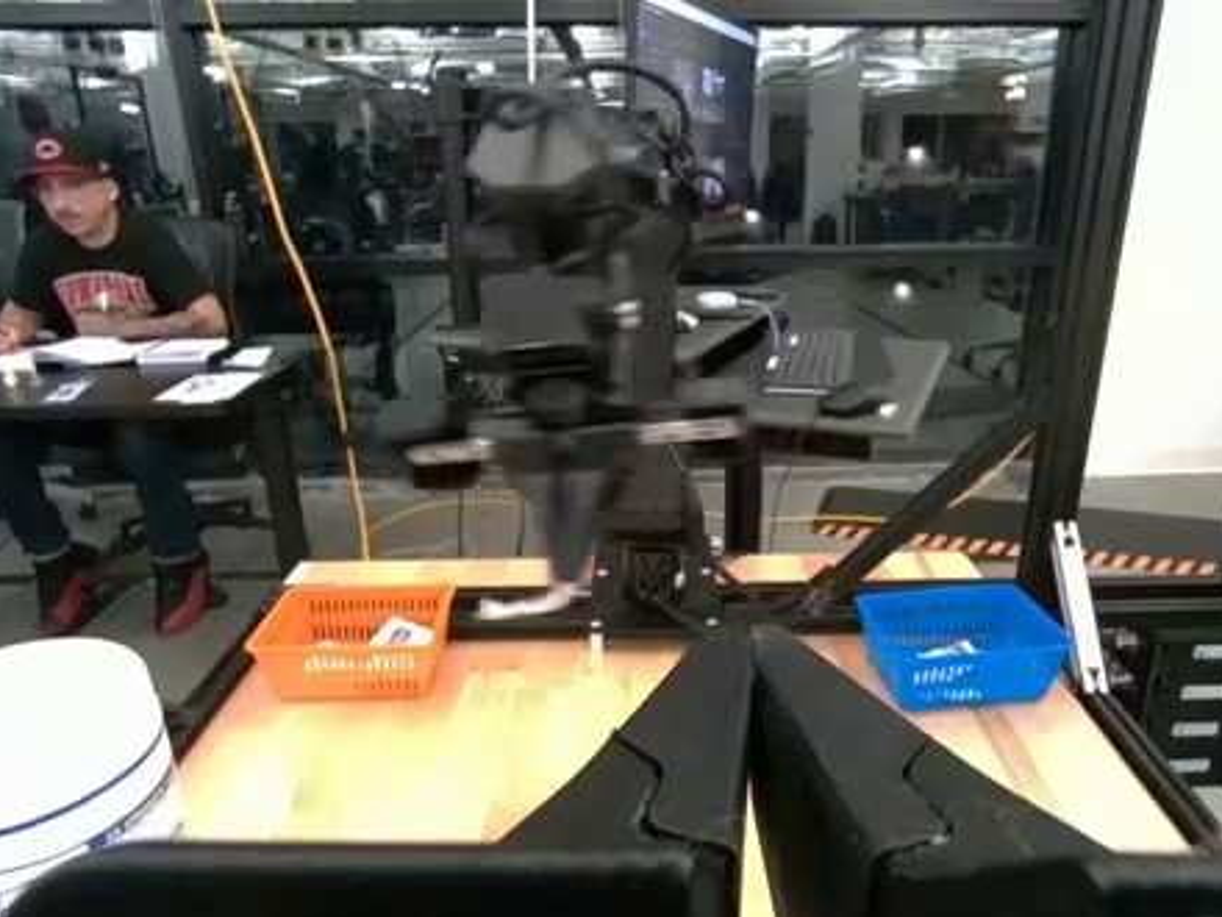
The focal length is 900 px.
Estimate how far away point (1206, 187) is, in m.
2.975
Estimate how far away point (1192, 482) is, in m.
3.304
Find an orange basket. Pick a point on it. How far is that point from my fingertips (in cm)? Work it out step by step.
Where the fingertips would meet: at (749, 667), depth ≈ 11.0 cm
Orange basket: at (309, 648), depth ≈ 73.2 cm
Forward = object depth - fingertip depth = 73.2 - 11.0 = 62.2 cm
Right of the fingertips ≈ -30.1 cm
Down from the fingertips ≈ 9.5 cm
Distance = sqrt(forward^2 + right^2 + down^2) = sqrt(62.2^2 + (-30.1)^2 + 9.5^2) = 69.8 cm
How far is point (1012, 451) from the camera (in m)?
0.774
